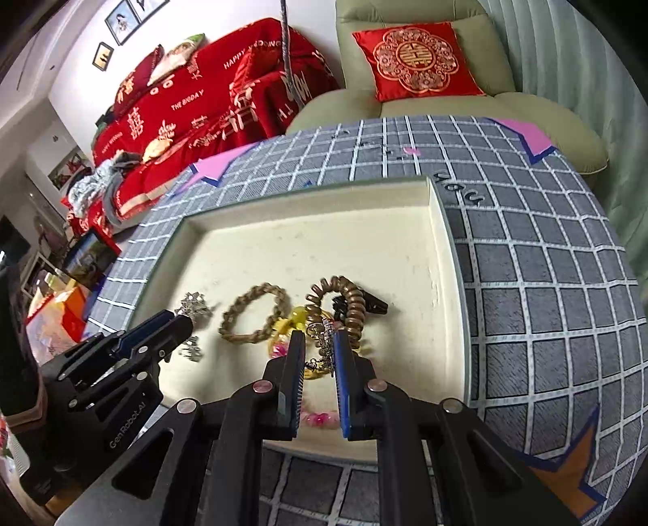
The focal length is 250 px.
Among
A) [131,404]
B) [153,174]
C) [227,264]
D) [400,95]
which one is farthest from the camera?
[153,174]

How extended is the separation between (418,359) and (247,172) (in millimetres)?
359

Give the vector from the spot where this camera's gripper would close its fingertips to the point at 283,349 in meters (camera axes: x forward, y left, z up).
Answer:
(0.031, 0.024, -0.012)

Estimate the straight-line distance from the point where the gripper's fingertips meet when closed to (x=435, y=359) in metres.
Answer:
0.078

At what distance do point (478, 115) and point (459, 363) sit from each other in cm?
73.2

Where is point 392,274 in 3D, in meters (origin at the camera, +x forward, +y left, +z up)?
(0.186, -0.058, 0.001)

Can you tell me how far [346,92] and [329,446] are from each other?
907 mm

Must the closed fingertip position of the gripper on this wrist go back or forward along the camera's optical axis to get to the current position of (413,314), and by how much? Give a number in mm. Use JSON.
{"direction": "forward", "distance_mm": 35}

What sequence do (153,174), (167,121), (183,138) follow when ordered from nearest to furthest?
(153,174), (183,138), (167,121)

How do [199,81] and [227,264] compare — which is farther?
[199,81]

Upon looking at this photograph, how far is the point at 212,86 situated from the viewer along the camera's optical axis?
111.1cm

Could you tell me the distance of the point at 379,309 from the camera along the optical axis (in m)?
0.164

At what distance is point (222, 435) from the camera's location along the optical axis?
5.4cm

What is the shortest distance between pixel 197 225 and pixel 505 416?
1.196 ft

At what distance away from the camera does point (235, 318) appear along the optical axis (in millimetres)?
206

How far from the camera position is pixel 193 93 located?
115.1 centimetres

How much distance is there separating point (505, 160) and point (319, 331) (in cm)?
31.0

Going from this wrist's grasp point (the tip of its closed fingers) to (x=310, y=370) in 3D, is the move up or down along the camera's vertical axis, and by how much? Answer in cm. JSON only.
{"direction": "down", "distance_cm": 2.5}

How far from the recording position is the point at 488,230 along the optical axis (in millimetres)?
181

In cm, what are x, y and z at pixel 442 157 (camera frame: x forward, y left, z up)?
(25.4, -15.4, 14.7)

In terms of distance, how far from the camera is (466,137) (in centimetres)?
26.9

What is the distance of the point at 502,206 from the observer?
189mm

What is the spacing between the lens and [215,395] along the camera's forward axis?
0.557ft

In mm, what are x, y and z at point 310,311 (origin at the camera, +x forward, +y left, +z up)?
(162, 4, -23)

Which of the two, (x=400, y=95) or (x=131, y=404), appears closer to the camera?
(x=131, y=404)

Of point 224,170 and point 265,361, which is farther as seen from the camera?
point 224,170

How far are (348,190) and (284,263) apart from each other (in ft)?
0.293
